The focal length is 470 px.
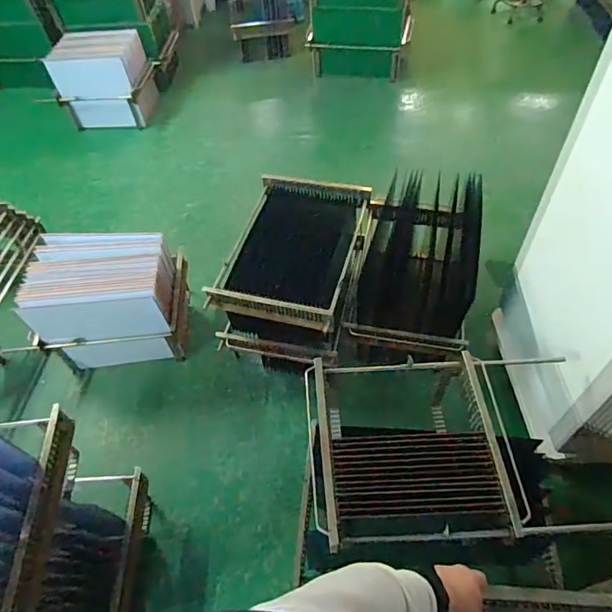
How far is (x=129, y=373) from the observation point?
6.357ft

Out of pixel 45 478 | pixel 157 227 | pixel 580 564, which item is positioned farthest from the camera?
pixel 157 227

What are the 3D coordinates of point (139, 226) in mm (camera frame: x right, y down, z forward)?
(-840, -402, 2368)

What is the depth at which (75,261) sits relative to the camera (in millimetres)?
1641

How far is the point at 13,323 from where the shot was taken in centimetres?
192.9

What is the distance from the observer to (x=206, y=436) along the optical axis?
5.580 ft

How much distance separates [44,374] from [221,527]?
3.058 feet

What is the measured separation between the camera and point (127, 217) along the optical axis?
7.819ft

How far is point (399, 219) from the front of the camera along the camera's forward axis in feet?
5.673

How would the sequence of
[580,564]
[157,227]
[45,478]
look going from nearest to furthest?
[45,478], [580,564], [157,227]

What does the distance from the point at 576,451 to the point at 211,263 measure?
1653 millimetres

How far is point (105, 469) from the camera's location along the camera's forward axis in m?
1.630

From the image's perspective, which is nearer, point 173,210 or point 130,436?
point 130,436

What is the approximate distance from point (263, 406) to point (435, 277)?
2.553 ft

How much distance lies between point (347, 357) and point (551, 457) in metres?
0.716

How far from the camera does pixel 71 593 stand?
104.2 centimetres

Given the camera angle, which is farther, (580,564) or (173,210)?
(173,210)

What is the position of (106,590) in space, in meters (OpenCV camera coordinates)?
(-0.492, 0.701, 1.156)

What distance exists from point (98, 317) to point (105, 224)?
3.049ft

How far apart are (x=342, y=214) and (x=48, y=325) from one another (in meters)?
1.139

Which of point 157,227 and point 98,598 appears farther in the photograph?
point 157,227

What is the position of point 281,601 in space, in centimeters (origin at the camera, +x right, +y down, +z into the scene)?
(-1.7, 21.0, 33.3)

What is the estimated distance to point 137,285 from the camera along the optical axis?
5.276 ft
